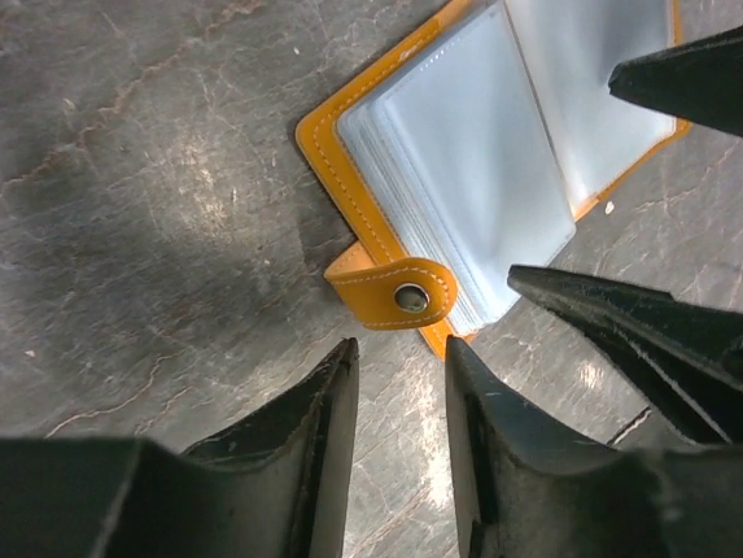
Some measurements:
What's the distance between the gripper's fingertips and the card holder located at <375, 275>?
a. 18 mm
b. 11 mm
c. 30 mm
c
